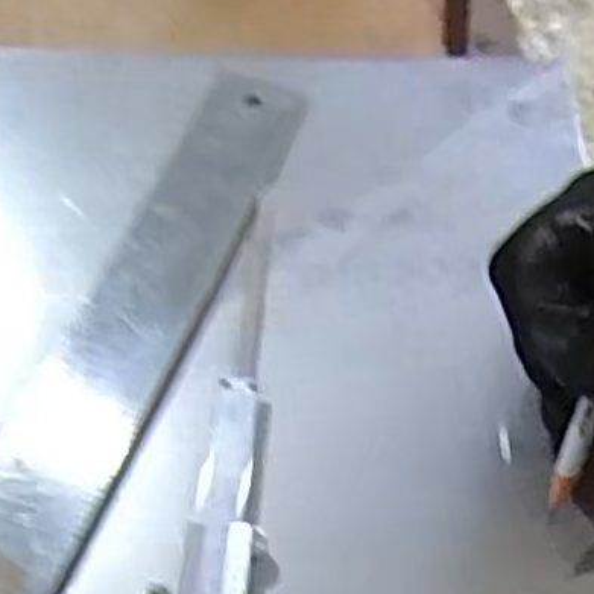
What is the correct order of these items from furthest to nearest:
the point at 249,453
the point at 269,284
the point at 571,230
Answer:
the point at 269,284 → the point at 249,453 → the point at 571,230

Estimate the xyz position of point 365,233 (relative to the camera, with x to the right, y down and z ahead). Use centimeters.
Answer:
(2.9, -2.6, 45.5)

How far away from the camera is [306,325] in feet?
1.401

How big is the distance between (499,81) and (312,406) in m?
0.193

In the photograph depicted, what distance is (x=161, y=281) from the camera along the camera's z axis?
0.440m

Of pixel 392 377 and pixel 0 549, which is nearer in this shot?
pixel 0 549

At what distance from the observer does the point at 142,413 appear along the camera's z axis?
1.314ft

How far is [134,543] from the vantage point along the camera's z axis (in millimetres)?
367

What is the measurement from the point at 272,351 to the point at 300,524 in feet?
0.226

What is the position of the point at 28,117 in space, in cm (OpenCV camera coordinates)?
(-11.6, -7.7, 47.2)

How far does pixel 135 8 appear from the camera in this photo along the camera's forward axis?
1.887 feet

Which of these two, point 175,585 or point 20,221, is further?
point 20,221

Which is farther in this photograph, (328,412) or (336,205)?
(336,205)

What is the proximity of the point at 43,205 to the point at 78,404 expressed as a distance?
0.093 meters

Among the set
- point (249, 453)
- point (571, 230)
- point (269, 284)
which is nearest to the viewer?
point (571, 230)

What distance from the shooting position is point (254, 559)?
362mm

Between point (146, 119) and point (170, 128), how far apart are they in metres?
0.011

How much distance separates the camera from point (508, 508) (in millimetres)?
387

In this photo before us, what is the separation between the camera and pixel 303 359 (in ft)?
1.375

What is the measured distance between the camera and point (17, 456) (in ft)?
1.299

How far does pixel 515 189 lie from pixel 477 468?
13.8 cm

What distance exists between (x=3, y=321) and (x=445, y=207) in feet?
0.624

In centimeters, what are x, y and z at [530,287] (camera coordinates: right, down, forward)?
(7.5, -0.3, 34.6)
